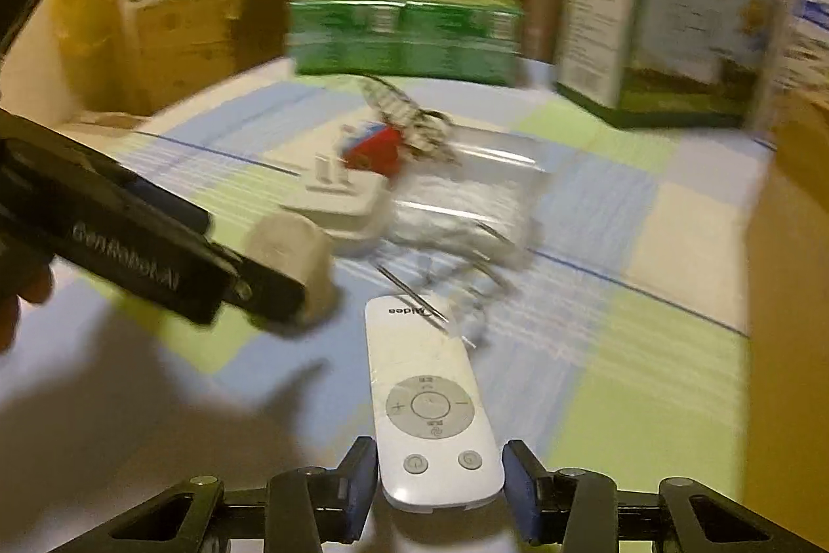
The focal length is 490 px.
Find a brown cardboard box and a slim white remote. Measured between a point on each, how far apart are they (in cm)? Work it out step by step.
Brown cardboard box: at (195, 40), depth ~ 93.4 cm
Slim white remote: at (439, 454), depth ~ 13.5 cm
Offset in the image plane ~ 96.2 cm
Depth offset = 93.4 - 13.5 = 79.9 cm
Distance = sqrt(offset in the image plane**2 + depth offset**2) = sqrt(96.2**2 + 79.9**2) = 125.1 cm
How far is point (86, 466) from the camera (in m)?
0.160
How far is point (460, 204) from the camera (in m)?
0.277
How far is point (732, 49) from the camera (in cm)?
42.2
